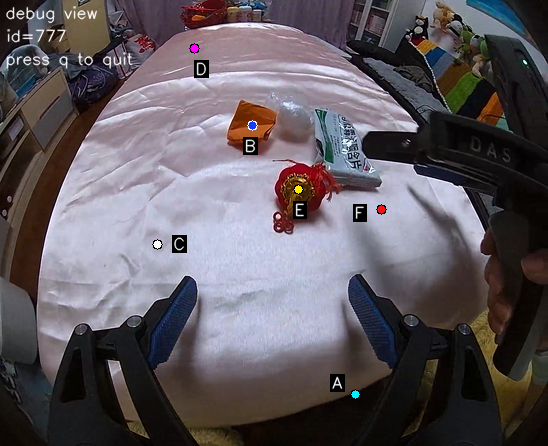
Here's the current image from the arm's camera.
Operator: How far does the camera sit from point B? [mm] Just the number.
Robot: 186
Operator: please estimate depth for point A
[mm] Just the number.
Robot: 99
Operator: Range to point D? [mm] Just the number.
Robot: 377
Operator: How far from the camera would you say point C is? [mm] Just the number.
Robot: 137
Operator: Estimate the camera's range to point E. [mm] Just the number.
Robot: 141
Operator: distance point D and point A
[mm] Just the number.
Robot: 675
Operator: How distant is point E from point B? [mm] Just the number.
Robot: 91
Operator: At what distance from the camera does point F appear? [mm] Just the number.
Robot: 173
